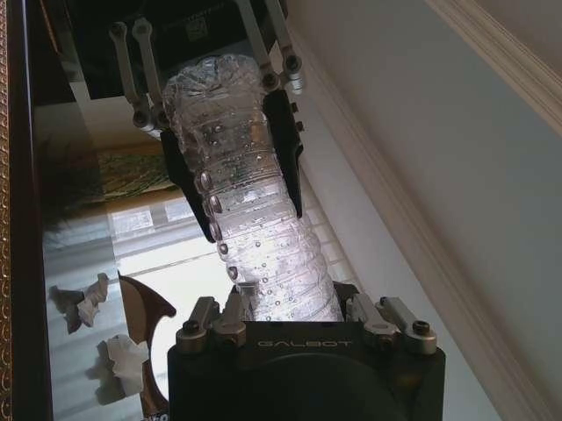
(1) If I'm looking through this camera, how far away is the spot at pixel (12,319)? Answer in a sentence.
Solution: That's 30.0 cm.
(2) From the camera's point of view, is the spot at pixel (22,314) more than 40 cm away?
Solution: No
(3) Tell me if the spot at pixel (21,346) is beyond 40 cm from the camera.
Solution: No
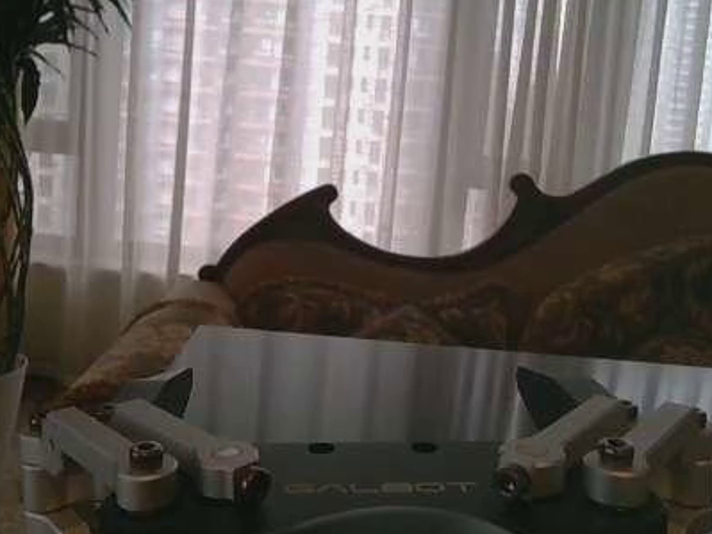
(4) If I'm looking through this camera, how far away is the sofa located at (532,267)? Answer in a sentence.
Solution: That's 198.3 cm.
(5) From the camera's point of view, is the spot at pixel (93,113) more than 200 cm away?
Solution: Yes
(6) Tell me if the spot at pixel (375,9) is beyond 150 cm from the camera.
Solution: Yes
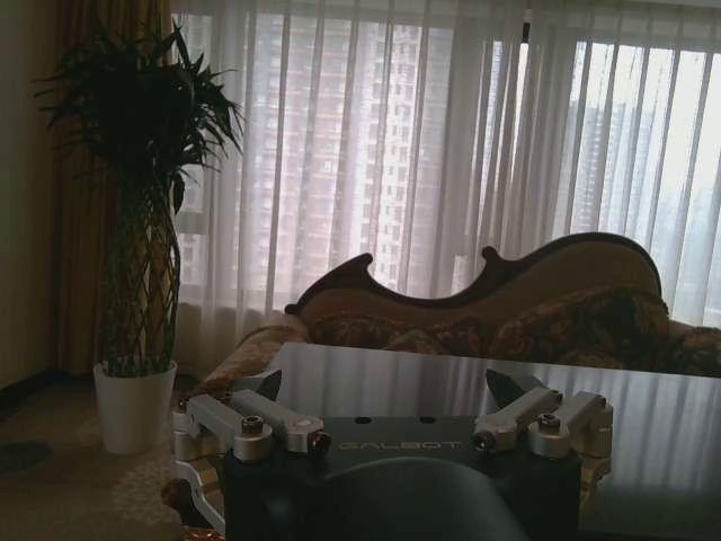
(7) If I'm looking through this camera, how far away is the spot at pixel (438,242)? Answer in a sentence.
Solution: That's 254.7 cm.
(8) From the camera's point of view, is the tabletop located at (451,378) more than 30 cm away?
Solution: Yes
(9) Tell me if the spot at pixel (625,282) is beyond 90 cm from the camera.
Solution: Yes
